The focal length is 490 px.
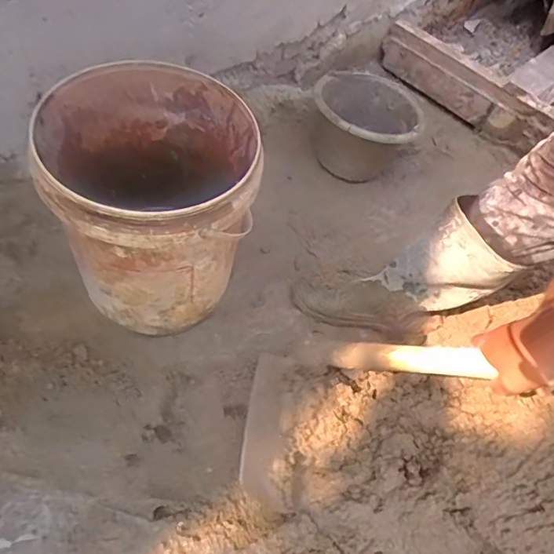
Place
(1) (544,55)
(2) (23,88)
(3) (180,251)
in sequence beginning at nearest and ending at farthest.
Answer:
(3) (180,251) < (2) (23,88) < (1) (544,55)

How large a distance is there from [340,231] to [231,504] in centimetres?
59.3

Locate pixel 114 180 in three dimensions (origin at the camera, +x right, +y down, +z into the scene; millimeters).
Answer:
(-282, -167, 851)

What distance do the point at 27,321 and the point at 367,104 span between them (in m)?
0.892

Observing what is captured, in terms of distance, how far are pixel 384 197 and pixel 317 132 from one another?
0.786 ft

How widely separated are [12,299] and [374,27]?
3.622 feet

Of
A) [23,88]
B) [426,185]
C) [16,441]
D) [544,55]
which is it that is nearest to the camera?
[16,441]

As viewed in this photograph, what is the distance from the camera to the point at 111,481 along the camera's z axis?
0.760 meters

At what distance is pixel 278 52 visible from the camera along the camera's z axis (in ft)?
3.780

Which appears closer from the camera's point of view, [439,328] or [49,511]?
[49,511]

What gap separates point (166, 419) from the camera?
32.64 inches

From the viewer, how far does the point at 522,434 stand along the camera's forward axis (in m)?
0.708

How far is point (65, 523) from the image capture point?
0.707 m

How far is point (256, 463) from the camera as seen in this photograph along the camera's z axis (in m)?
0.728

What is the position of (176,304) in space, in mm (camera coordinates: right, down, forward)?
(-164, 46, 803)

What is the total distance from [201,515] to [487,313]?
1.929 ft

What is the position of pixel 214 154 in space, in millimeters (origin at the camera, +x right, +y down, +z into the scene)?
(-107, -208, 837)

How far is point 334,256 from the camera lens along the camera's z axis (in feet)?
3.398

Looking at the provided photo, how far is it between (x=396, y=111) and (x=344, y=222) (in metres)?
0.329

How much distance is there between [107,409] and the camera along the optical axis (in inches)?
32.19

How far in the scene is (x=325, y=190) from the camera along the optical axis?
1.154 m

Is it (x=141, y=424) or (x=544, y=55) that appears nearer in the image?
(x=141, y=424)

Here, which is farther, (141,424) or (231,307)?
(231,307)
